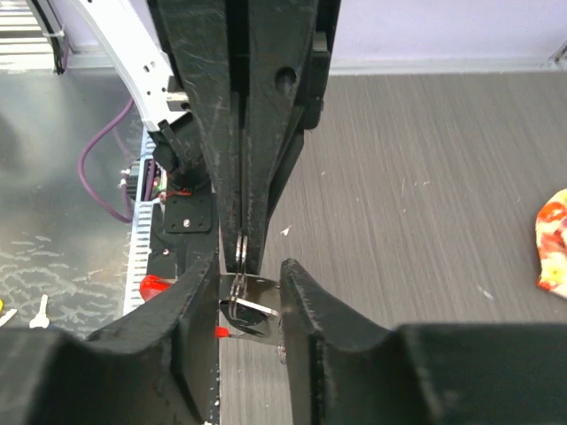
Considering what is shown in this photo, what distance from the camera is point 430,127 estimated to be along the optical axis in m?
0.689

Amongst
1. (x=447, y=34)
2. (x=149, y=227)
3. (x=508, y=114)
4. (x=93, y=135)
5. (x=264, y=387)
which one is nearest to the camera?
(x=264, y=387)

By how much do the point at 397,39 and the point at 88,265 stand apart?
2.324 ft

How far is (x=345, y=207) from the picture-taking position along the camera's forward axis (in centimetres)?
60.2

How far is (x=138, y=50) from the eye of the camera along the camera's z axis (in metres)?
0.422

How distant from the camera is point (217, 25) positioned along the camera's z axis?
0.395ft

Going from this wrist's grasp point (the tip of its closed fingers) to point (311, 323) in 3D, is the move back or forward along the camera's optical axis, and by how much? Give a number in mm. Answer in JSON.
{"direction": "back", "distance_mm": 66}

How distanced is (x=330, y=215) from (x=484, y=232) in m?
0.233

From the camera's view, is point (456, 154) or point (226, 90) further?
point (456, 154)

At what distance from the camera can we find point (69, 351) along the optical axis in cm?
3.4

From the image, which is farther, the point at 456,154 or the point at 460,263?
the point at 456,154

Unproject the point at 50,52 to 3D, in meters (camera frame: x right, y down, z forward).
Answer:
(-0.449, -0.309, 0.706)

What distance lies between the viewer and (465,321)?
539 mm

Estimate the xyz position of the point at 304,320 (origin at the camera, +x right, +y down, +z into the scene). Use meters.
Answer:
(0.004, 0.024, 0.085)

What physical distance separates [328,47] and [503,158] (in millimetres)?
614

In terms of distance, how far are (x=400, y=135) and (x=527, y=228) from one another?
0.244 meters

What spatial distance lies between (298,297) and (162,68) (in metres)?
0.418

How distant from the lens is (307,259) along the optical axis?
556mm

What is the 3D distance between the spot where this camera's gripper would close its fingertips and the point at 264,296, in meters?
0.018

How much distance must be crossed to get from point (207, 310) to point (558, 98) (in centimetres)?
86.1

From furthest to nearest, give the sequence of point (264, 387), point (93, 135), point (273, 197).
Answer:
point (93, 135)
point (264, 387)
point (273, 197)

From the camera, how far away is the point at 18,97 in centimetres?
65.3

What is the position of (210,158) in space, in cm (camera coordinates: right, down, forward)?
(-2.7, -2.0, 14.2)

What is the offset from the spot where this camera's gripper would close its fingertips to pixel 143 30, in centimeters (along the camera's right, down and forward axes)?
(-14.4, -22.5, 27.2)

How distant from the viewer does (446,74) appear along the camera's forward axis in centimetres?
75.4

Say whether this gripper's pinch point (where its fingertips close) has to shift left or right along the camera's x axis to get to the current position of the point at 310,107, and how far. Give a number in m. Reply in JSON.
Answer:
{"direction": "right", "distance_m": 0.026}

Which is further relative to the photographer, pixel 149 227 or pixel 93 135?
pixel 93 135
